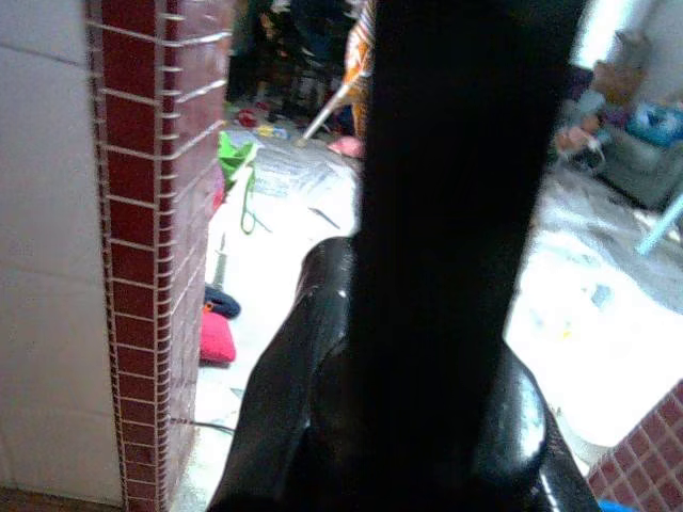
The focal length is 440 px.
**From the camera, how far is point (x=116, y=133)?
1) 0.20m
2) 0.39m**
2) 0.39m

**Which has more distance from the camera: point (x=538, y=400) or point (x=53, y=107)?
1) point (x=538, y=400)
2) point (x=53, y=107)**
2) point (x=53, y=107)

**What's the camera depth reading for point (x=226, y=398)?
1) 0.55m
2) 0.31m
3) 0.18m
4) 0.98m**
4) 0.98m

**Along the viewing direction, how far away is point (x=44, y=328)?
1) 0.54m
2) 1.02m
3) 0.28m
4) 1.96m**
1) 0.54m

**Not the pixel distance, the real one: how far is point (x=116, y=133) from point (x=53, y=107)?
1) 0.04m
2) 0.06m
3) 0.03m**
2) 0.06m

**Distance of point (x=79, y=30) from the lens?
1) 0.21m
2) 0.36m**
2) 0.36m

**Estimate the distance that separates point (x=44, y=328) and point (x=148, y=70).
1) 0.36m
2) 0.55m
3) 0.82m**
1) 0.36m

